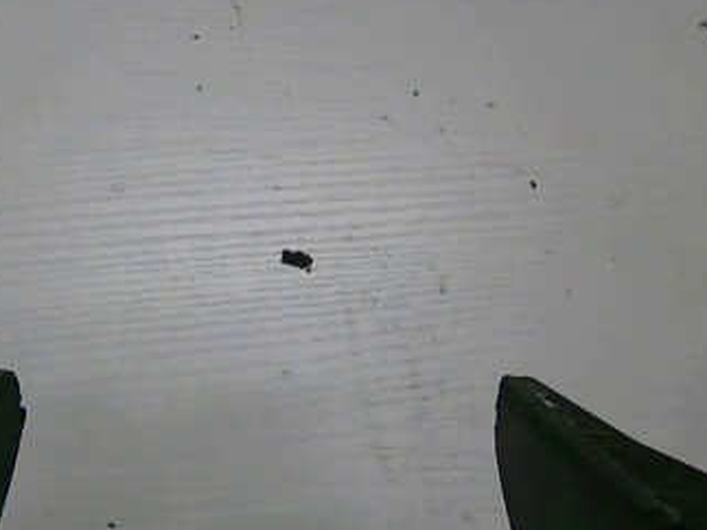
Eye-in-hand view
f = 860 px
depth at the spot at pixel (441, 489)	27 centimeters
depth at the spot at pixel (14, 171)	27 centimeters
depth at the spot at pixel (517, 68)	31 centimeters
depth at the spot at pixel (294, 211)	28 centimeters
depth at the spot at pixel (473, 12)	31 centimeters
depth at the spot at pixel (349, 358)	28 centimeters
